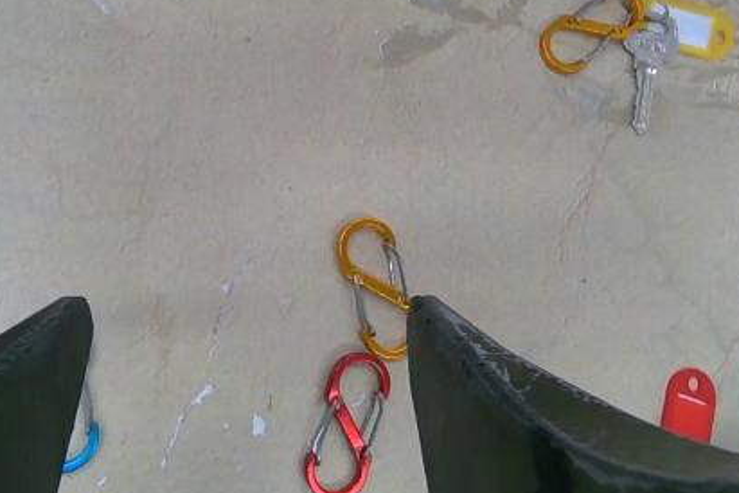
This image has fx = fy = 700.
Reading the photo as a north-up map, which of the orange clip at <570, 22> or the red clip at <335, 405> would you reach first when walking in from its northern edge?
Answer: The orange clip
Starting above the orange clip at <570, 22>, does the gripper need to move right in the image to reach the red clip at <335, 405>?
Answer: No
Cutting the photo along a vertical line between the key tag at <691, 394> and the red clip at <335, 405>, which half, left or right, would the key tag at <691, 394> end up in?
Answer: Right
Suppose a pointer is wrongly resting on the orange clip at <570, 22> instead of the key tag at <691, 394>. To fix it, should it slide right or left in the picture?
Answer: Right
